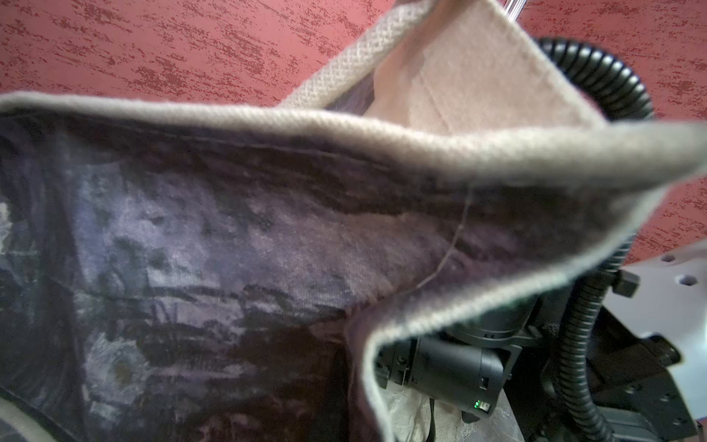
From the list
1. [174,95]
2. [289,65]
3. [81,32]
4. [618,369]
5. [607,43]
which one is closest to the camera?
[618,369]

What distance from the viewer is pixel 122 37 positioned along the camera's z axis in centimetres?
38.6

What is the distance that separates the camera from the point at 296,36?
496mm

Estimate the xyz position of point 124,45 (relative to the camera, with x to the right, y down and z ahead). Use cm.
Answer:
(-36.0, -25.9, 39.2)

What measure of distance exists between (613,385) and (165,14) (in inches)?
25.09

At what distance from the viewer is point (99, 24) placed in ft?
1.208

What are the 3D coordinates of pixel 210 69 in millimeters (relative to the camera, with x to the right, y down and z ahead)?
(-261, -260, 461)

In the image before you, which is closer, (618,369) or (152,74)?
(618,369)

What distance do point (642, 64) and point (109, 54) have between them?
102.3 centimetres

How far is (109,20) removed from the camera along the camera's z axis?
0.371 m

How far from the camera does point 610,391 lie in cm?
12.6

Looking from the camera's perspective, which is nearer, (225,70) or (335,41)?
(225,70)

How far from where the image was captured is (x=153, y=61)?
41.8cm

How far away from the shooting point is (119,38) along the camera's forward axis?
386 mm

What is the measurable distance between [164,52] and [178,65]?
23 mm

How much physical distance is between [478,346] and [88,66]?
61.4 centimetres

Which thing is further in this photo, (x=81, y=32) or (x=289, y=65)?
(x=289, y=65)

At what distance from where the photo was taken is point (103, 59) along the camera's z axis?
389 millimetres

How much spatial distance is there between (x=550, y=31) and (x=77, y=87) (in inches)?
41.13

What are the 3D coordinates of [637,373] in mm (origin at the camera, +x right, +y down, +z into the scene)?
(143, 72, 123)

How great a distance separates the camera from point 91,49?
0.378 meters

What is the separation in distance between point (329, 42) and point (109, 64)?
388mm

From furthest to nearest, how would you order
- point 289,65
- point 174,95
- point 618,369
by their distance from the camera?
point 289,65 > point 174,95 > point 618,369
